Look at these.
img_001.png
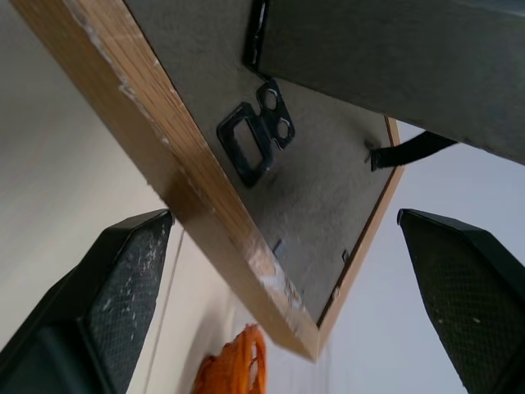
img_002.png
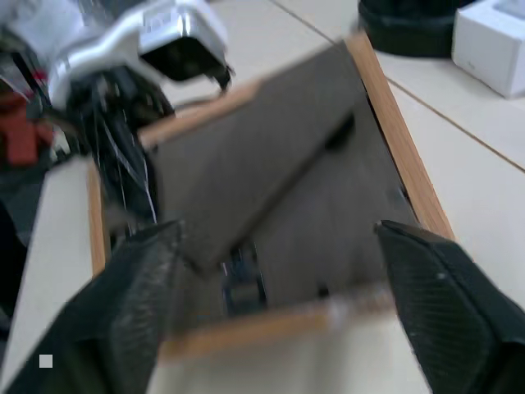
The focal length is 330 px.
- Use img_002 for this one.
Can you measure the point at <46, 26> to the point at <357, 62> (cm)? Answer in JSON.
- {"answer_cm": 20}
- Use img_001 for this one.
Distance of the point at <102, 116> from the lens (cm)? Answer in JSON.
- {"answer_cm": 8}
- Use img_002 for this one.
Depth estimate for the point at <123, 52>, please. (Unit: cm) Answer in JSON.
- {"answer_cm": 19}
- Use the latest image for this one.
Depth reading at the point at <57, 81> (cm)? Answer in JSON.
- {"answer_cm": 20}
